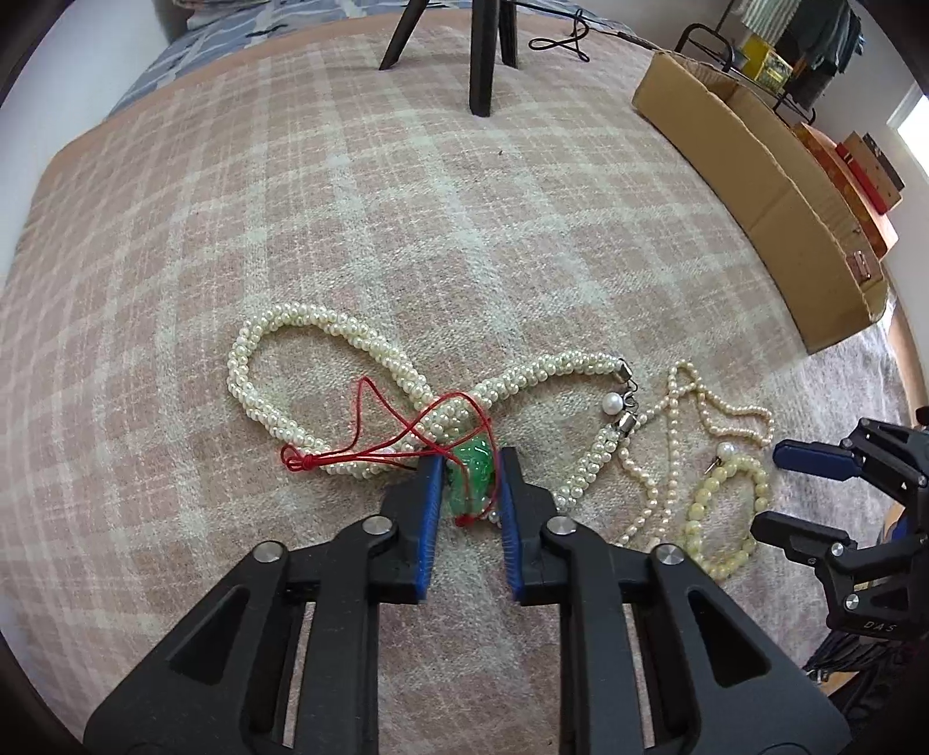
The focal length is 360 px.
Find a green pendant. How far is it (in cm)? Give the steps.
Location: (475, 455)
Endpoints: (470, 440), (472, 516)
Span in the image = √((472 − 470)² + (516 − 440)²) = 76 px
Actual span ≈ 2.6 cm
Depth = focal length × actual span / span in the image = 360 × 2.6 / 76 = 12.3 cm
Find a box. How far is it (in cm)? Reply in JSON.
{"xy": [708, 114], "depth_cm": 15.9}
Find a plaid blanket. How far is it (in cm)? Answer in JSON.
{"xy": [288, 171], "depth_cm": 15.6}
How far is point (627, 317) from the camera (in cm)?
14.7
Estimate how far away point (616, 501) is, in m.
0.120
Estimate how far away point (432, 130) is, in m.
0.178
